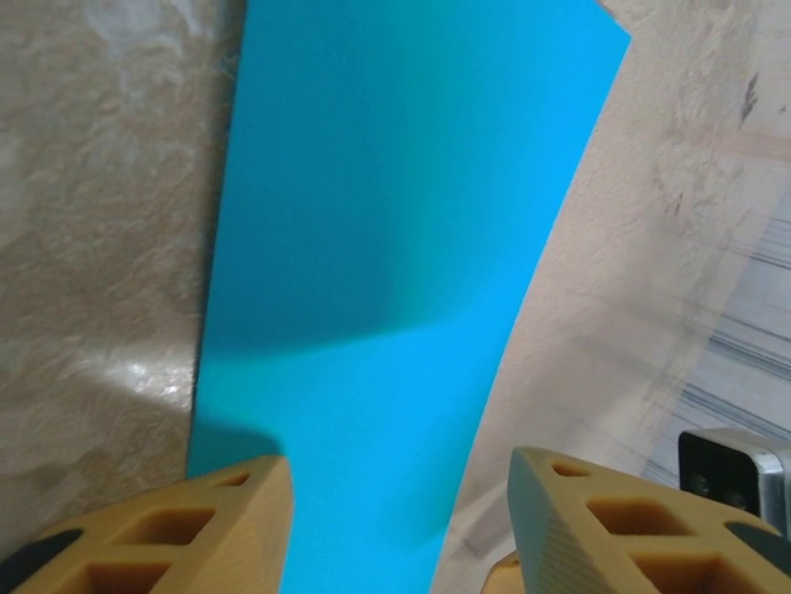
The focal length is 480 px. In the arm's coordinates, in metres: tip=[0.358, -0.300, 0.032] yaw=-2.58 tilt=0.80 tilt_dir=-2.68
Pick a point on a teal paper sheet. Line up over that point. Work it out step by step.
Teal paper sheet: at (410, 135)
Spot straight below the gripper: (342, 428)
Gap right in the picture ~ 0.018 m
Gap up in the picture ~ 0.058 m
Picture right, in the arm's axes = (cos(yaw), sin(yaw)) = (cos(-2.58), sin(-2.58)) = (-0.846, -0.533)
Picture up, in the arm's axes = (-sin(yaw), cos(yaw)) = (0.533, -0.846)
Move = gap right * picture right + gap up * picture up = 0.018 * (-0.846, -0.533) + 0.058 * (0.533, -0.846) = (0.016, -0.059) m
New position = tip + move = (0.358, -0.300) + (0.016, -0.059) = (0.374, -0.359) m
Distance to move = sqrt(0.016**2 + (-0.059)**2) = 0.061 m
Lined up to begin with (within 0.02 m)? 0.061 >= 0.02, so no
